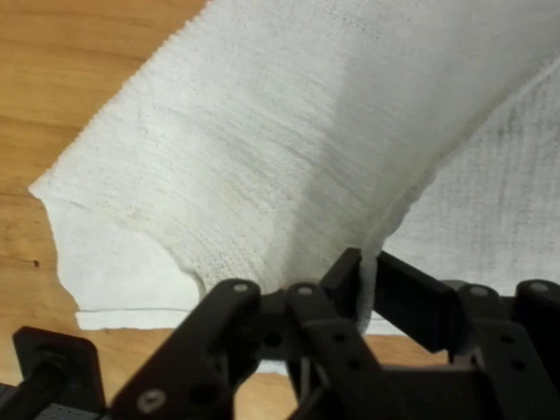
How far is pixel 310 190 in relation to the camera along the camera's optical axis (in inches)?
9.47

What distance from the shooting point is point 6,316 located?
361mm

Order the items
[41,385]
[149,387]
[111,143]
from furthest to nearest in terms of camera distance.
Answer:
[41,385] → [111,143] → [149,387]

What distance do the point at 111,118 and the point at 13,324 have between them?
22.2cm

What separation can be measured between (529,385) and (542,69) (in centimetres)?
16.8

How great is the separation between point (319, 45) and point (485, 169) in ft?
0.35

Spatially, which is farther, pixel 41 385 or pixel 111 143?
pixel 41 385

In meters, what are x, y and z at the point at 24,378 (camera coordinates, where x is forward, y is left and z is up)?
(0.347, 0.206, -0.136)

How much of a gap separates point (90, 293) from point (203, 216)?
12.8 cm

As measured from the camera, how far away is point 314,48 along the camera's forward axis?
8.59 inches

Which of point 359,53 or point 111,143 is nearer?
point 359,53

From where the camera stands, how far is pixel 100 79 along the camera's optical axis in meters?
0.26

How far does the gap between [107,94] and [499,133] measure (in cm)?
22.5

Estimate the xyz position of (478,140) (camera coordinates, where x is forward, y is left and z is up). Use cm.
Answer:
(21.4, -10.0, 3.5)

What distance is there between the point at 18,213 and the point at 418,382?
317 millimetres

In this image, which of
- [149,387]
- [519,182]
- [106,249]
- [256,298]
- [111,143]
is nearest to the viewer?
[149,387]

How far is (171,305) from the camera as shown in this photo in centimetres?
30.8

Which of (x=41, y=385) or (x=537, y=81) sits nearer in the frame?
(x=537, y=81)

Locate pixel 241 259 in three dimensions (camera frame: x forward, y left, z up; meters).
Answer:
(0.263, 0.024, -0.031)

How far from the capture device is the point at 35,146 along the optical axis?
29.1 cm

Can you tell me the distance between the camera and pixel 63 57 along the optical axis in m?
0.26

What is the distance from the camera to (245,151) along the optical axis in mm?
243

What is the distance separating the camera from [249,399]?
0.372 feet
